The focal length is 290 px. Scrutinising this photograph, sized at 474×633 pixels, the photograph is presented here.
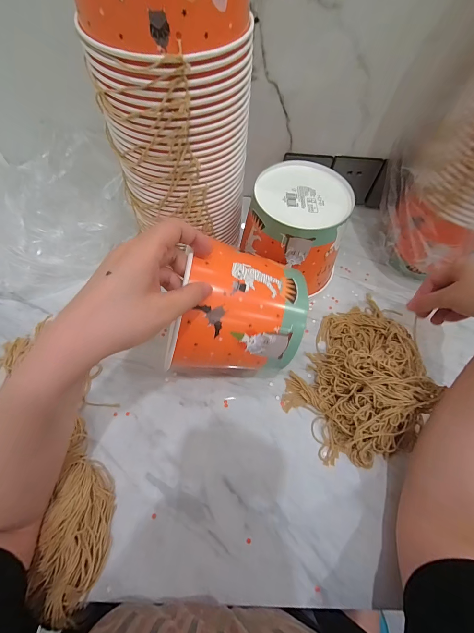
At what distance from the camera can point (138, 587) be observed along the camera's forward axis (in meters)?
0.294

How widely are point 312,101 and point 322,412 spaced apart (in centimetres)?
44.8

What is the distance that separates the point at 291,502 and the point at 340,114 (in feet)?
1.782

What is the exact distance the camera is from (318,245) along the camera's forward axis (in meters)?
0.368

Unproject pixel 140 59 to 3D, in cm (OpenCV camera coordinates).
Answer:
(-7.7, -20.6, 23.1)

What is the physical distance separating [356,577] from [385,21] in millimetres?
637

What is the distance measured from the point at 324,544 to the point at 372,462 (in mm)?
106

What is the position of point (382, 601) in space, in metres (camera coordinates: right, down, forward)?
(0.148, 0.290, 0.294)

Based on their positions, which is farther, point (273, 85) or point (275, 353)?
point (273, 85)

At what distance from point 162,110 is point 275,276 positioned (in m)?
0.187

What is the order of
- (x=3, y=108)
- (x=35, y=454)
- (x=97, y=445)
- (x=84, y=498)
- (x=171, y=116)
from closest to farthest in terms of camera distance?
(x=35, y=454) < (x=171, y=116) < (x=84, y=498) < (x=97, y=445) < (x=3, y=108)

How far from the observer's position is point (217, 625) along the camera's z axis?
0.251m

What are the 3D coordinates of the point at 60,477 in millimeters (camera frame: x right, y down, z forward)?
(-188, 172, 308)

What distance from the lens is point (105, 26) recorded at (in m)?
0.228

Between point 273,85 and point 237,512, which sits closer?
point 237,512

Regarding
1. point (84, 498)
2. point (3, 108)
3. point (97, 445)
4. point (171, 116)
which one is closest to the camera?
point (171, 116)

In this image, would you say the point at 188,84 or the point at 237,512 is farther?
the point at 237,512

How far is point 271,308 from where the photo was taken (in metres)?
0.298

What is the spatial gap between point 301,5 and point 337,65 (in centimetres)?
8.3

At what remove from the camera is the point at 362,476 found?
0.350 m

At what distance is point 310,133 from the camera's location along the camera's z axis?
1.531 ft

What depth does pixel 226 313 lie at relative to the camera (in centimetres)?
28.3

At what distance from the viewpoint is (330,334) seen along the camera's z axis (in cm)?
43.0
